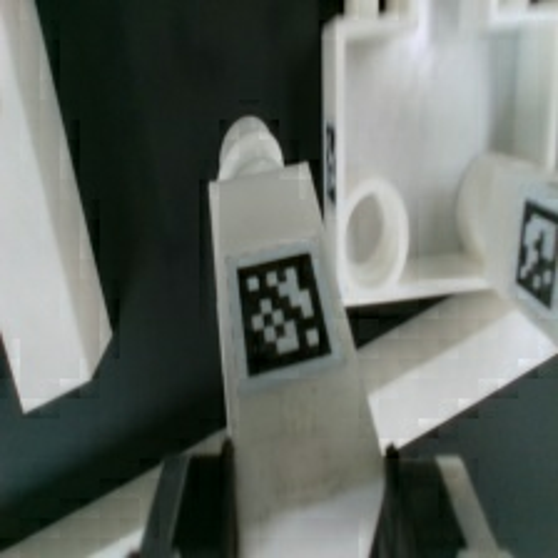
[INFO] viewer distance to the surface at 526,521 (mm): 238
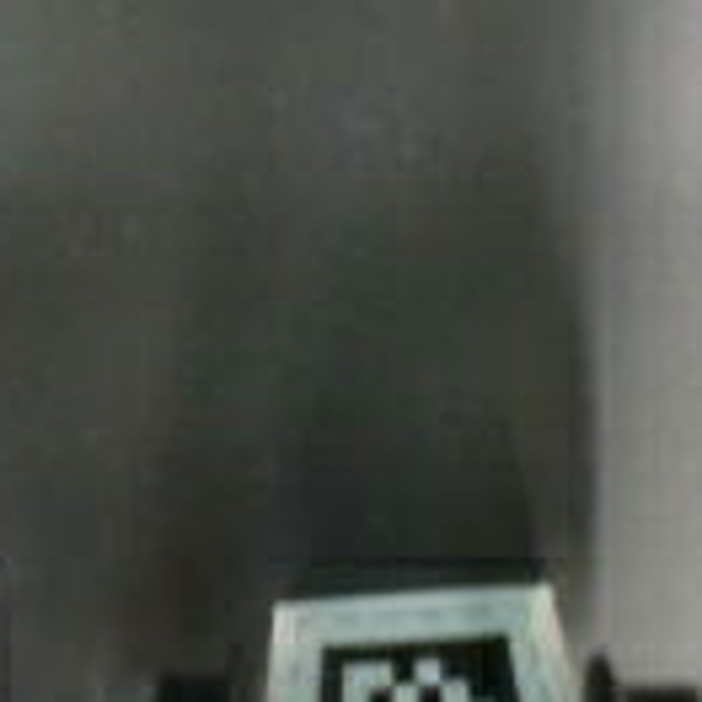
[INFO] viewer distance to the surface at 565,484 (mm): 96
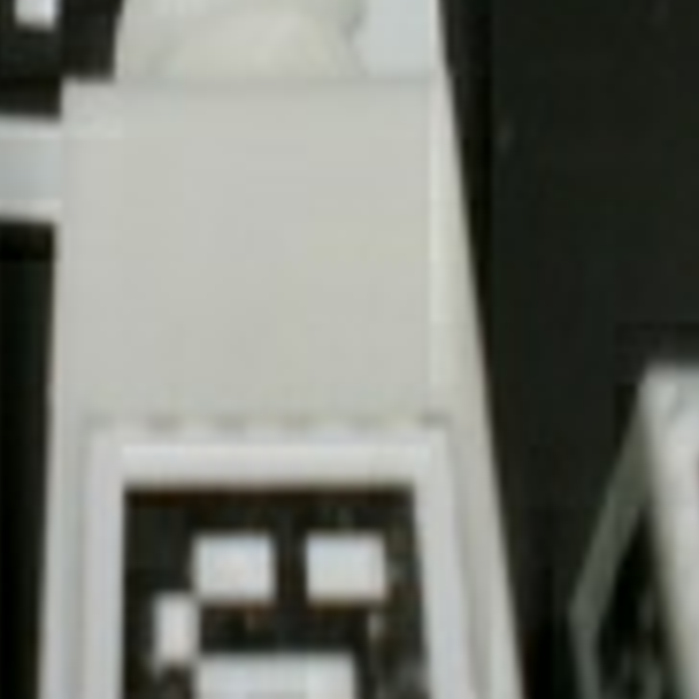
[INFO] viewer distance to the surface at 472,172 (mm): 190
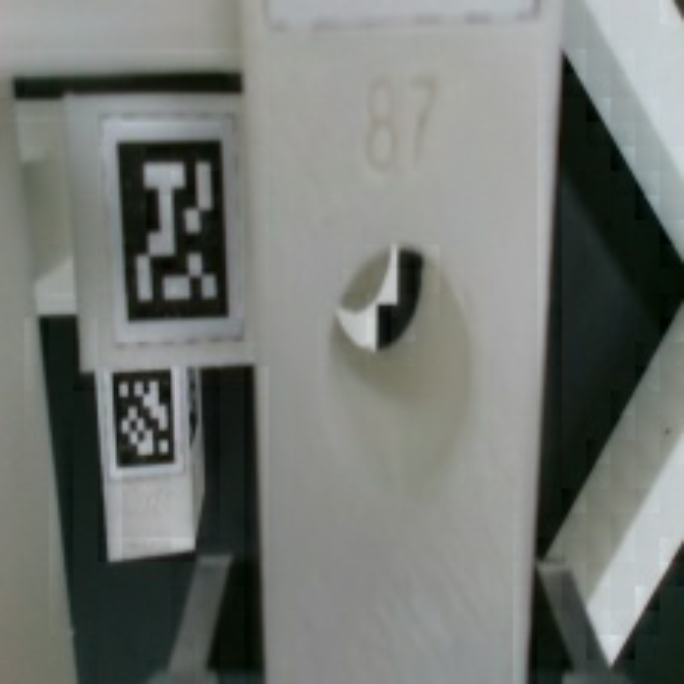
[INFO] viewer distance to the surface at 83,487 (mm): 205
